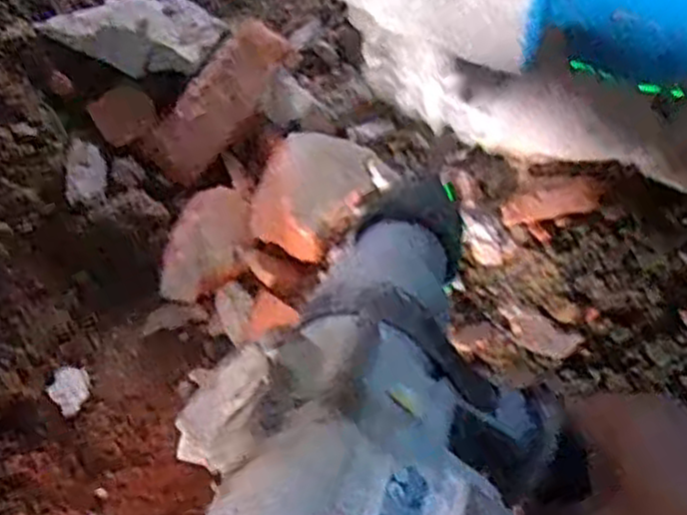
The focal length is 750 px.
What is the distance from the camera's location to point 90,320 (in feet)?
1.82

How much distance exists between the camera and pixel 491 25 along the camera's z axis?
339mm

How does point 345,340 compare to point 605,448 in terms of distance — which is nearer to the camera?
point 345,340

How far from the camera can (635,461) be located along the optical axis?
1.039 feet

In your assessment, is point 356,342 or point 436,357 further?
point 436,357

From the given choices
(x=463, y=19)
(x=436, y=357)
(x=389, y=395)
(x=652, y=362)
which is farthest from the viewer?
(x=652, y=362)

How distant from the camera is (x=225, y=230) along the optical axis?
53.3 centimetres

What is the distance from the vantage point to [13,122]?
557 mm

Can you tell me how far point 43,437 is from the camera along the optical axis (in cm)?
52.4

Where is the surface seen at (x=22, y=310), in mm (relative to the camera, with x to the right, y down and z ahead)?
(-232, 39, 541)

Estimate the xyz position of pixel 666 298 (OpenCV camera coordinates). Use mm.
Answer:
(208, 27, 487)

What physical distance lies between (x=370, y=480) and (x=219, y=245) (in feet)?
1.02

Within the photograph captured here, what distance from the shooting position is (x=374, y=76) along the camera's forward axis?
585mm

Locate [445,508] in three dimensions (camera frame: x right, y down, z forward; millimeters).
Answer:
(34, 84, 252)

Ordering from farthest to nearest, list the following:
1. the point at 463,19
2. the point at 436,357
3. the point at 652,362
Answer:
the point at 652,362 > the point at 463,19 > the point at 436,357

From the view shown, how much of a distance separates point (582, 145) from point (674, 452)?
9.34 inches

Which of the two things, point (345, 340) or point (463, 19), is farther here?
point (463, 19)

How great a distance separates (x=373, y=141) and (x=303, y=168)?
0.07 m

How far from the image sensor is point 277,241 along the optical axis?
52.3cm

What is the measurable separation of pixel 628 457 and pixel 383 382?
0.12 m

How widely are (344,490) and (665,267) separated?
33.4 centimetres

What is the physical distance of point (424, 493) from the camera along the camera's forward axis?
25.6 cm

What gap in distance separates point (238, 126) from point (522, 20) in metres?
0.29
